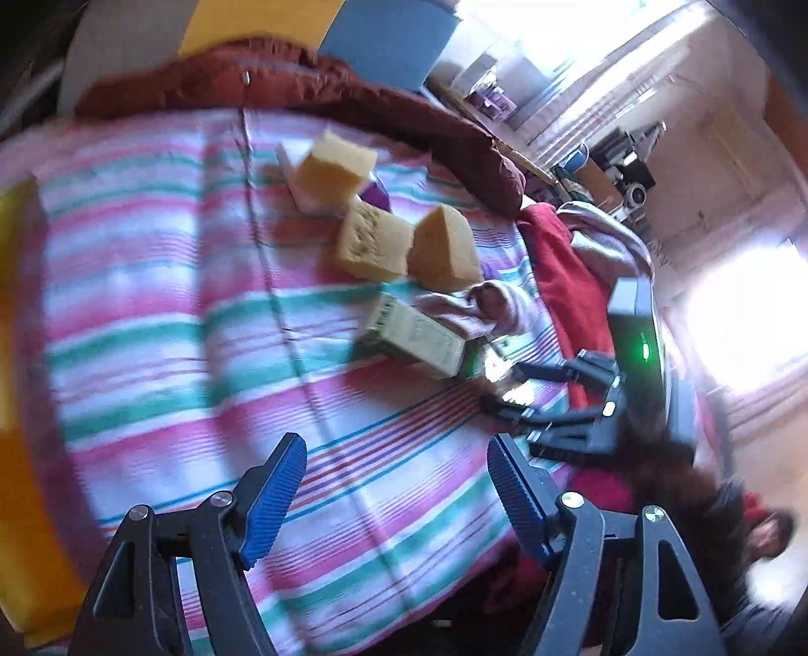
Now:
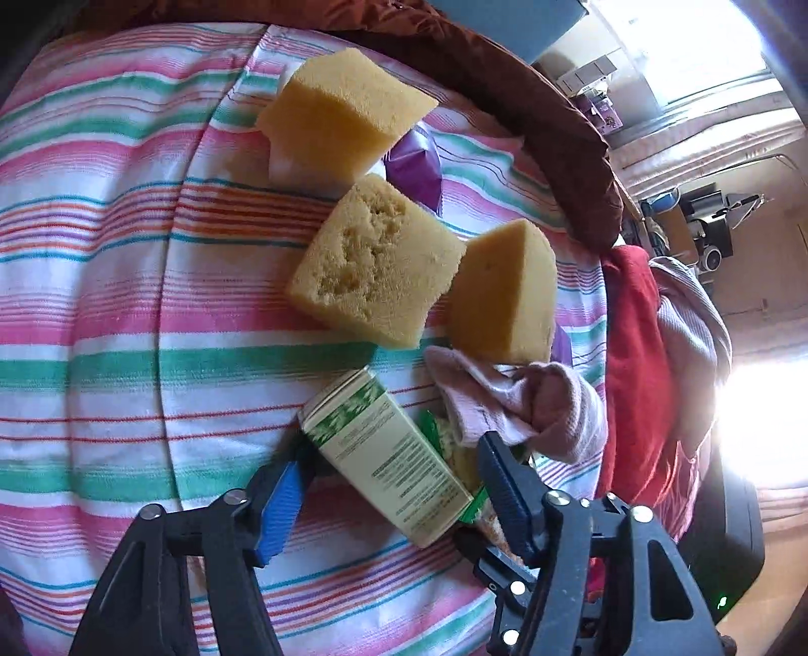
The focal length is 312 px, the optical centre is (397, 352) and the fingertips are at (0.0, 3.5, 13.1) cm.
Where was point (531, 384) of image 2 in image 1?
[478, 298]
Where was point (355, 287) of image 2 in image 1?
[368, 252]
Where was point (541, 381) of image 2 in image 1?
[483, 294]
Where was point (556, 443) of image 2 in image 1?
[508, 325]
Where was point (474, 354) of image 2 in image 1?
[436, 282]
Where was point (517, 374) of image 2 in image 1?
[469, 295]
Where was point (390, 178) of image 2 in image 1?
[363, 200]
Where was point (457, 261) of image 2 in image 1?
[411, 234]
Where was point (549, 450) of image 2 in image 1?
[506, 330]
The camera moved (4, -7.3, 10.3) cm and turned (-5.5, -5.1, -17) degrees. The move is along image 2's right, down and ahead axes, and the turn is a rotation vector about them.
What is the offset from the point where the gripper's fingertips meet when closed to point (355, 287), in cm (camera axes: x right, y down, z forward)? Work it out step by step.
Same point in image 1: (368, 252)
Lens distortion: small
Without the rotation = (368, 252) rotated by (5.5, 5.1, 17) degrees = (431, 218)
Parallax in x = 431 − 355 = 76 px
Pixels from centre = 431 − 397 = 34 px
Depth = (focal length × move right − pixels from centre × move ahead) / parallax = (312 × 4 − 34 × 10.3) / 76 = (1248 − 350.2) / 76 = 897.8 / 76 = 11.8 cm
Right of the camera = (x − centre x) × depth / focal length = (355 − 397) × 11.8 / 312 = -1.6 cm
Down from the camera = (y − centre y) × depth / focal length = (287 − 352) × 11.8 / 312 = -2.5 cm
From the fingertips = (right, down, depth) − fingertips = (-1.6, -2.5, 11.8) − (0.0, 3.5, 13.1) = (-1.6, -6.0, -1.3) cm
Would the fingertips close on that exact spot? no
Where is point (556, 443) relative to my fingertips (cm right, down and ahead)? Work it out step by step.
Same point in image 1: (508, 325)
Lens distortion: too large to triangulate
Depth by eye ≈ 13.0 cm
Right of the camera ≈ 7.6 cm
Down from the camera ≈ 4.3 cm
From the fingertips = (right, down, depth) − fingertips = (7.6, 4.3, 13.0) − (0.0, 3.5, 13.1) = (7.6, 0.8, -0.1) cm
Would the fingertips close on that exact spot? no
